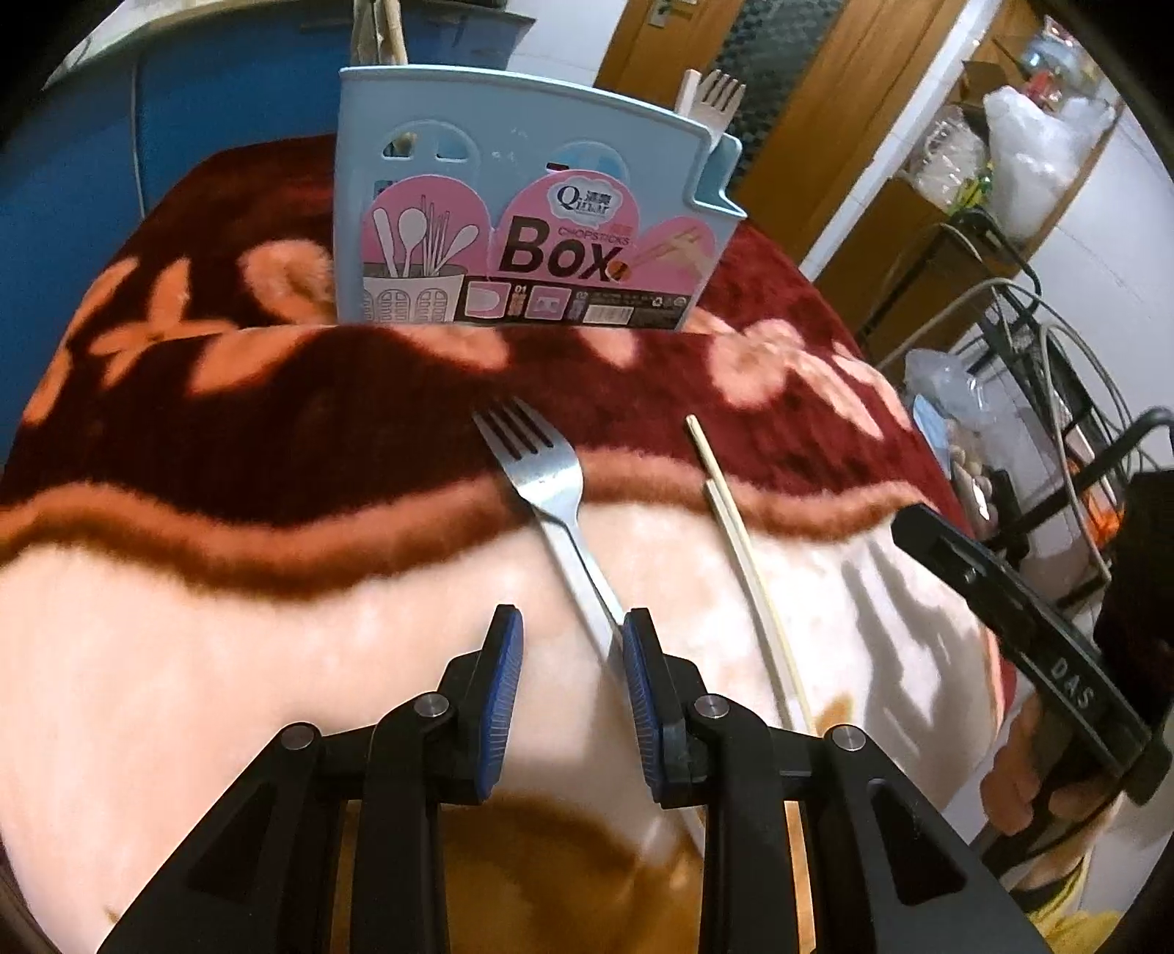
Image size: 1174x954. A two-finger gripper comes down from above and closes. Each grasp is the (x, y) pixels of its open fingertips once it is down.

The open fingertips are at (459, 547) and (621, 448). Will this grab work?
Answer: Yes

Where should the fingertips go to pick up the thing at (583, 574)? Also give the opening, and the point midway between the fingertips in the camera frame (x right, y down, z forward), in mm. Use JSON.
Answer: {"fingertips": [[485, 525], [606, 481]], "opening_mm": 46, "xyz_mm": [-9, 0, 146]}

